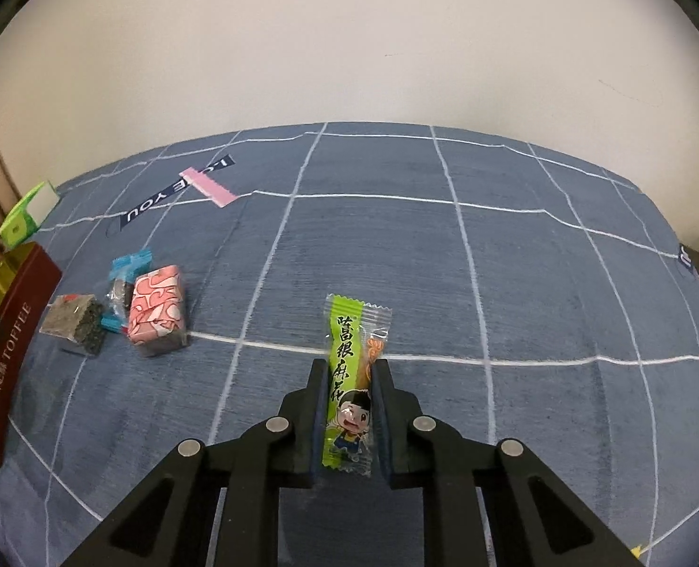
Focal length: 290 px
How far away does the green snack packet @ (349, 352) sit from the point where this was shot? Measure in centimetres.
roughly 11.7 cm
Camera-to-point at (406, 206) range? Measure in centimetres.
roughly 20.5 cm
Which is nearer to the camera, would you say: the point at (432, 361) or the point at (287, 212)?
the point at (432, 361)
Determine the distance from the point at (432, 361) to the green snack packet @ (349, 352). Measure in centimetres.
roughly 4.3 cm
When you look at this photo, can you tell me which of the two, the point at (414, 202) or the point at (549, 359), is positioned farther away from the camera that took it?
the point at (414, 202)
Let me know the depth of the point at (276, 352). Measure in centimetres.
roughly 13.8 cm
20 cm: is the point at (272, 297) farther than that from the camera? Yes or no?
no
